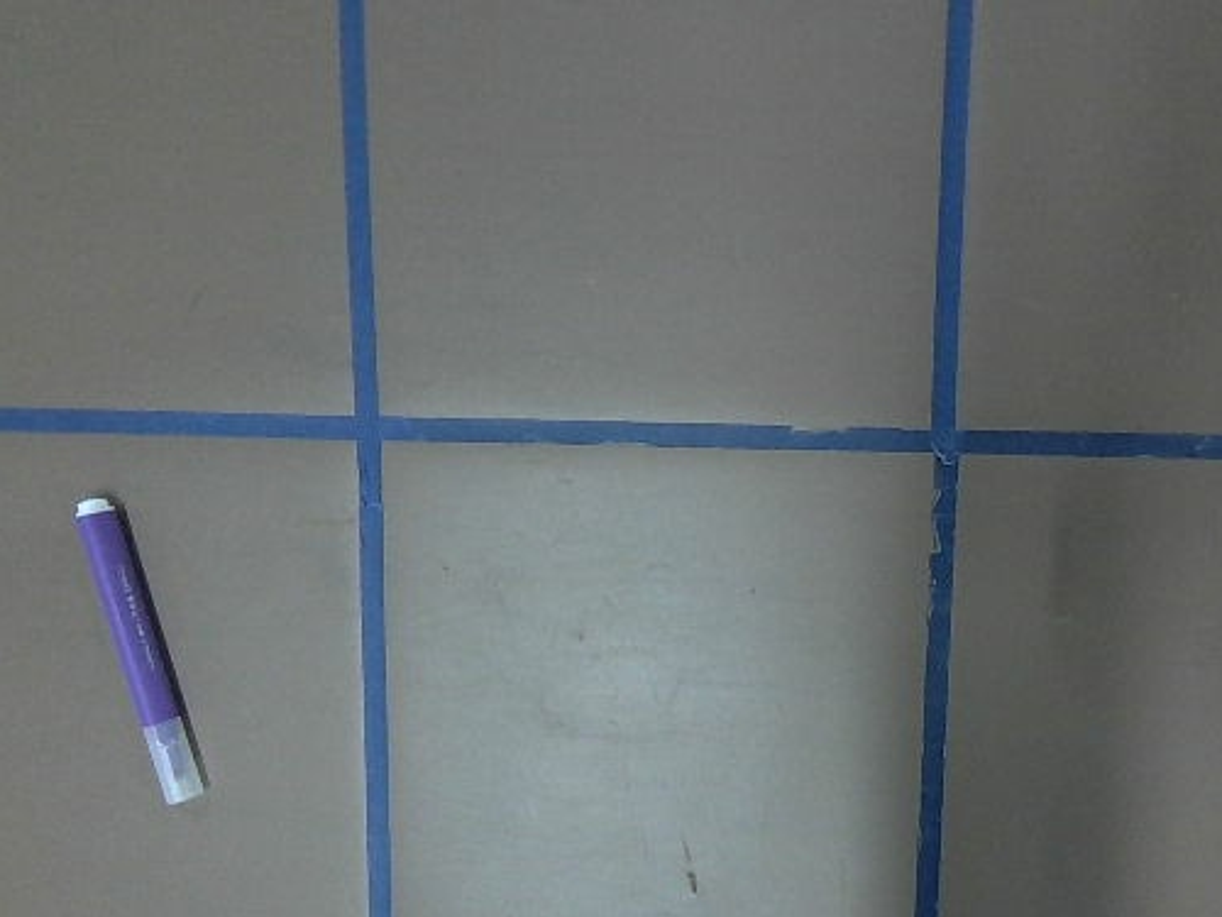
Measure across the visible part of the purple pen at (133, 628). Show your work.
Real size ≈ 13.3 cm
Endpoints: (92, 500), (187, 798)
Apparent size = √((187 − 92)² + (798 − 500)²) = 313 px
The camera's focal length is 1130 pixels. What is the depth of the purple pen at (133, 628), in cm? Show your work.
Distance = focal length × real size / apparent size = 1130 × 13.3 / 313 = 48.0 cm
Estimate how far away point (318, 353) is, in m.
0.470
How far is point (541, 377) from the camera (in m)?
0.468
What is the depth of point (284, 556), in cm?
48.2
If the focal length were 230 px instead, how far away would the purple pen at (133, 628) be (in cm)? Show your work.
Distance = focal length × real size / apparent size = 230 × 13.3 / 313 = 9.8 cm
